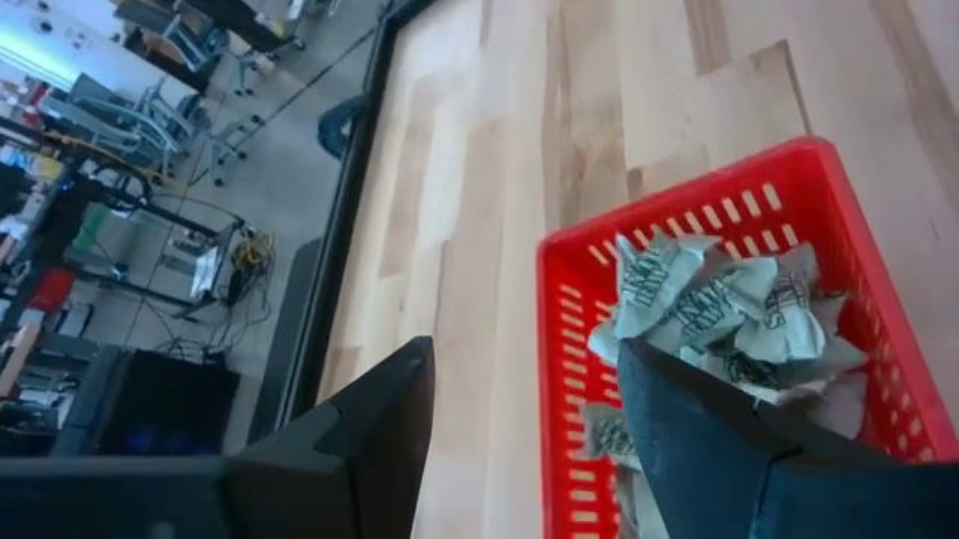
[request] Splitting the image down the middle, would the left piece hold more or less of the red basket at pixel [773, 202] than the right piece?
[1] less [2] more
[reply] 1
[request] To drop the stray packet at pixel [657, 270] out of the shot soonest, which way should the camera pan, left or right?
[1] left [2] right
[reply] 1
